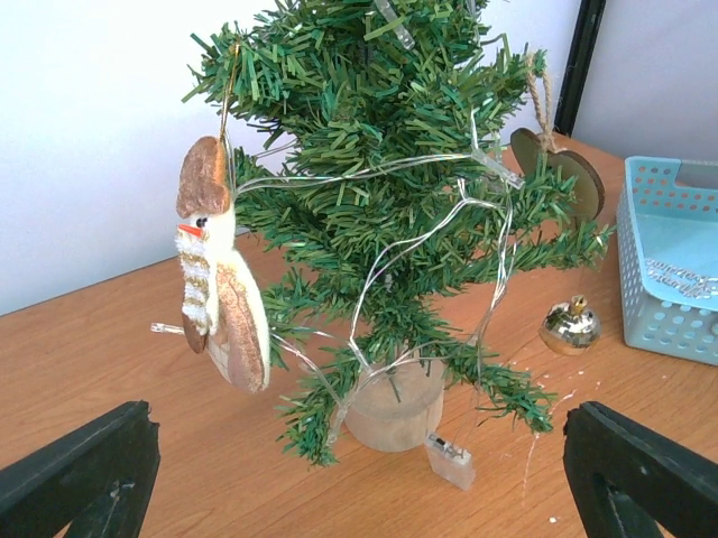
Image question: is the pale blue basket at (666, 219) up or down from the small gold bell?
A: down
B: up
B
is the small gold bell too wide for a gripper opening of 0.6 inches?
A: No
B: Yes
B
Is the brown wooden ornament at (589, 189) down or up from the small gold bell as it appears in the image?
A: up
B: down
A
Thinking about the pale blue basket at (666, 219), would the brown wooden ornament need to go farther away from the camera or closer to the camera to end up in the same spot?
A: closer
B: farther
B
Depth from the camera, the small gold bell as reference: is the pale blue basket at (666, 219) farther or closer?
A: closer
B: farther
B
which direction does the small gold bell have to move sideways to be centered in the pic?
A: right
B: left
B
